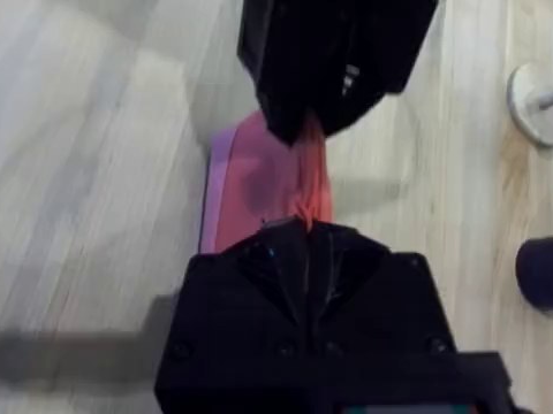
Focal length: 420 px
The distance between the lens and the surface at (492, 137) is 43.9 cm.
The depth of the surface at (248, 153) is 28.0 cm.
From the surface at (138, 40) to the surface at (248, 153) it is 13.0 cm.
Ranking the surface at (138, 40) and the surface at (436, 204) by depth, the farther comes out as the surface at (436, 204).
From the viewpoint of this photo, the surface at (402, 246) is 37.2 cm away.
From the surface at (431, 237) to the surface at (402, 246) it is 3.4 cm.
